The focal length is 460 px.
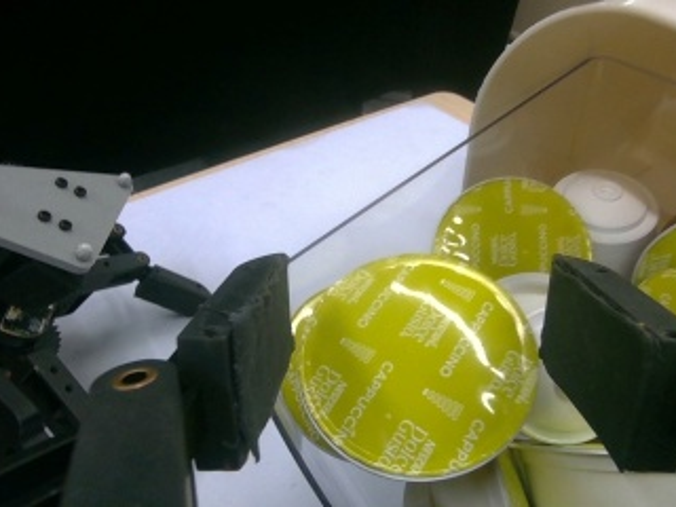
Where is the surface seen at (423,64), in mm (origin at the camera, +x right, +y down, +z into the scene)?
(228, -500, 1198)

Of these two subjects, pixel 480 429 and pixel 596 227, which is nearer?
pixel 480 429

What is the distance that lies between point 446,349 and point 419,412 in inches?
0.71

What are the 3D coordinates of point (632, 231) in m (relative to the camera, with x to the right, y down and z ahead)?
(0.100, -0.008, 0.148)

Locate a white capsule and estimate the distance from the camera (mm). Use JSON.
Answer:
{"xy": [611, 208], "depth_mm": 151}

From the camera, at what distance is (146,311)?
303 millimetres

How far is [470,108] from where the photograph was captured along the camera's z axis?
503 millimetres

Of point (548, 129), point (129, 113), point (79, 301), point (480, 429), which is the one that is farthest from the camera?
point (129, 113)

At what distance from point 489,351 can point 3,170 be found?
0.592ft

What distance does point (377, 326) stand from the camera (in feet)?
0.29

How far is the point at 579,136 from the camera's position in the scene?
180mm

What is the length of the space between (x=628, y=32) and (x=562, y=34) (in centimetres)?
1.6

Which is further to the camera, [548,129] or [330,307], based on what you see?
[548,129]

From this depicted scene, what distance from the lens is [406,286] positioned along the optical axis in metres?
0.10

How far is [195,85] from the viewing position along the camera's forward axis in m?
0.89

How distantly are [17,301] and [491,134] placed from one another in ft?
0.62

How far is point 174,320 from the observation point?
300 mm

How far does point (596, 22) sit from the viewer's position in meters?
0.11
